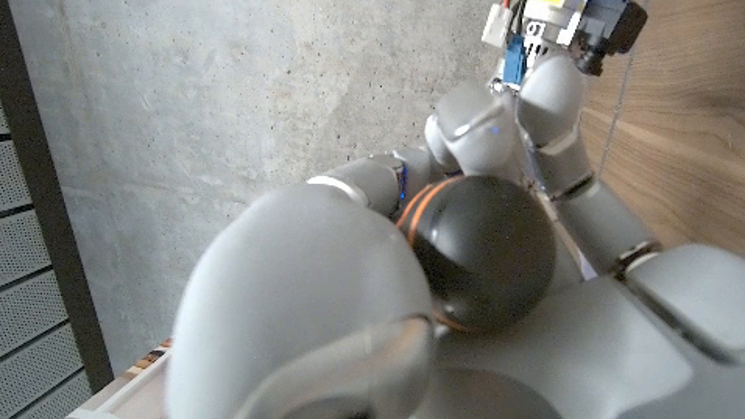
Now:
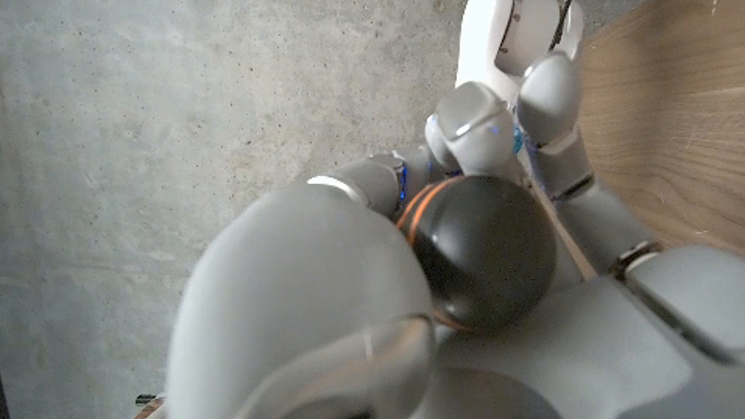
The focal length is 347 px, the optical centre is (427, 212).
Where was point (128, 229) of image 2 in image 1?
[181, 153]
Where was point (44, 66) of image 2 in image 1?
out of view
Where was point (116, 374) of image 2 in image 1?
[176, 283]
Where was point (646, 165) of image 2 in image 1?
[715, 104]
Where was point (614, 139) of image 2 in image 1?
[681, 75]
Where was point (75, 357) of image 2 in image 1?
[142, 265]
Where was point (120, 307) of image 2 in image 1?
[177, 225]
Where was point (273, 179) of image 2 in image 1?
[312, 111]
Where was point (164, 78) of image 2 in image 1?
[208, 1]
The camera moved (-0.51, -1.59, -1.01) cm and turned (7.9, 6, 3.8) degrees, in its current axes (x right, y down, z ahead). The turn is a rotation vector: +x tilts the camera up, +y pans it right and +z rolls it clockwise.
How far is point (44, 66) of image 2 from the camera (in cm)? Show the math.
Match in image 1: out of view, so can't triangulate
Depth by eye ~ 88.8 cm
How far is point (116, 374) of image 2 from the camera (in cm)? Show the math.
Match in image 1: (176, 283)
Lens distortion: small, but non-square pixels can throw off triangulation
Depth by eye ~ 106.2 cm
